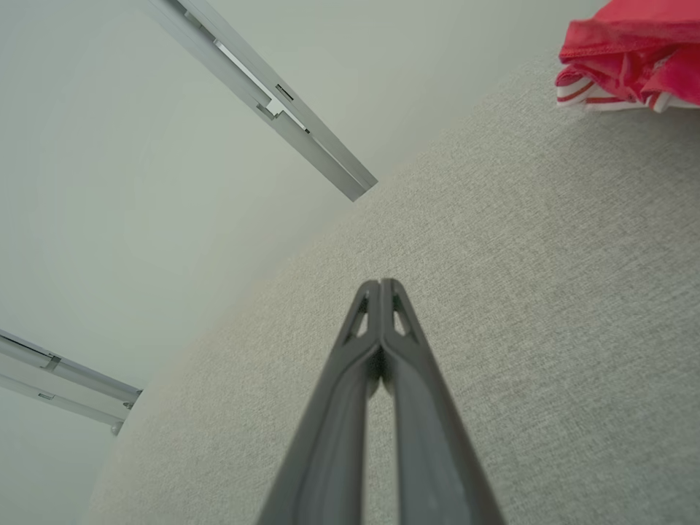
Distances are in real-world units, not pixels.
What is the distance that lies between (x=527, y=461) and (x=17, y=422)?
1287 millimetres

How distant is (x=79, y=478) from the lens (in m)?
0.973

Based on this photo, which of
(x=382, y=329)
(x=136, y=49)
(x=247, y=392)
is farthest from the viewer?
(x=136, y=49)

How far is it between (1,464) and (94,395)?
0.267m

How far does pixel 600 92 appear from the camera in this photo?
20.3 cm

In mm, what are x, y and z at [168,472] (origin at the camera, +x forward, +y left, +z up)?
(360, 180, -209)

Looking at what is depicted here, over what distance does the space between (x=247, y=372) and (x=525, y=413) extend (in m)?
0.273

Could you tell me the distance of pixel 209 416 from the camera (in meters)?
0.362

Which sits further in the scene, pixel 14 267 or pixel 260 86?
pixel 14 267

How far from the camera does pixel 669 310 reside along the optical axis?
5.37 inches

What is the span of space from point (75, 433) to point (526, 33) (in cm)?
144.8

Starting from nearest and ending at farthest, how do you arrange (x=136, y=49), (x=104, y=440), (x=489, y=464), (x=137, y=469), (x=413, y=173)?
1. (x=489, y=464)
2. (x=413, y=173)
3. (x=137, y=469)
4. (x=136, y=49)
5. (x=104, y=440)

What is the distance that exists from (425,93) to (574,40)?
49.8 centimetres

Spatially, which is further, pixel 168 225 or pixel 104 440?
pixel 104 440

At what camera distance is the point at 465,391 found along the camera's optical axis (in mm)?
181

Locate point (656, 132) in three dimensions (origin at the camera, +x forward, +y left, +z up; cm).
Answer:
(18.4, -16.8, 7.2)

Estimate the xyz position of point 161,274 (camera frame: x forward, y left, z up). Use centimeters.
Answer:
(89.8, 46.0, -2.9)

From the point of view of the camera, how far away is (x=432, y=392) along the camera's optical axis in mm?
67

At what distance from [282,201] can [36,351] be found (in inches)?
36.14

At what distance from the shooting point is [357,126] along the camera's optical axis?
67.3cm

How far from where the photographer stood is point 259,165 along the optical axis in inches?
28.73

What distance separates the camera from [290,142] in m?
0.700
